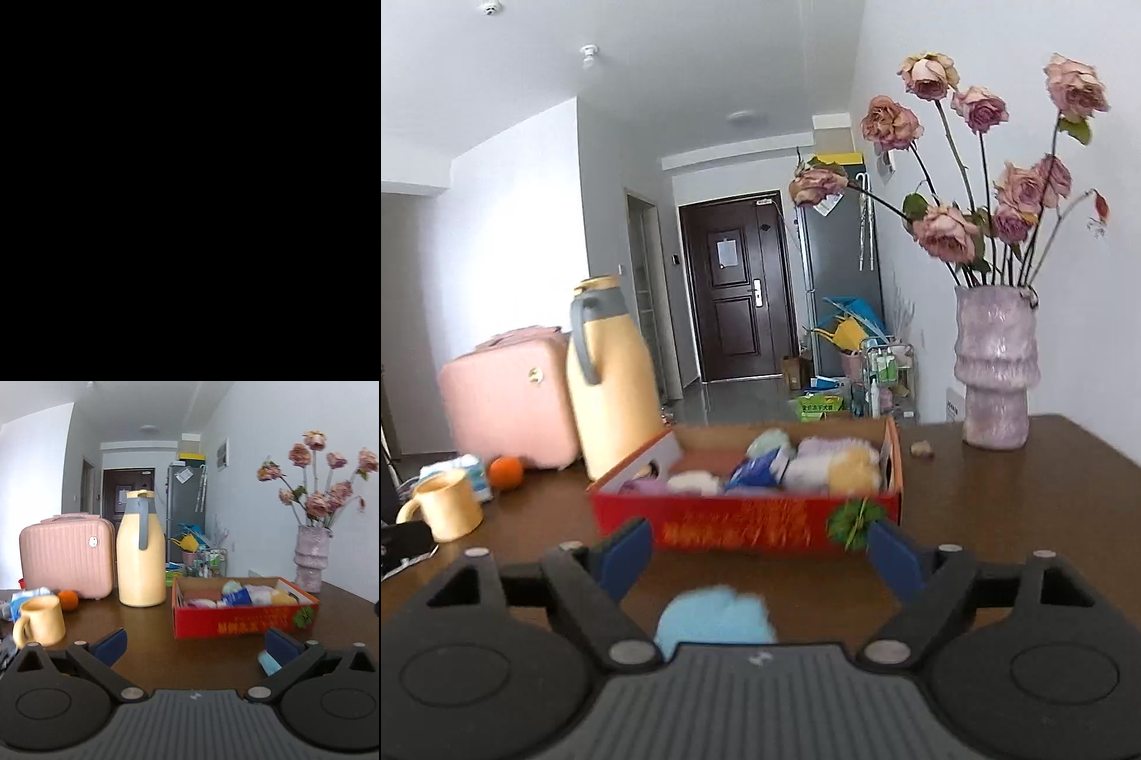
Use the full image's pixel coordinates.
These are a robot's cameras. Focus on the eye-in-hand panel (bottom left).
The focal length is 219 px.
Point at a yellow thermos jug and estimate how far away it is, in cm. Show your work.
Position in the image: (141, 553)
Edge pixels: (116, 548), (165, 548)
Apparent span = 165 - 116 = 49 px
Physical span: about 13.3 cm
Distance from the camera = focal length * physical span / apparent span = 219 * 13.3 / 49 = 59.4 cm
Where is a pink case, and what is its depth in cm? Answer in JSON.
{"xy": [67, 559], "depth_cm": 53.9}
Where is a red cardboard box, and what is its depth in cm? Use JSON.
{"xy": [242, 624], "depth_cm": 43.0}
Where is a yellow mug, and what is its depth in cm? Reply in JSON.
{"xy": [42, 620], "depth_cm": 33.8}
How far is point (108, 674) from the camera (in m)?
0.066
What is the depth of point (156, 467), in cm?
441.5
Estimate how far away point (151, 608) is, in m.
0.571
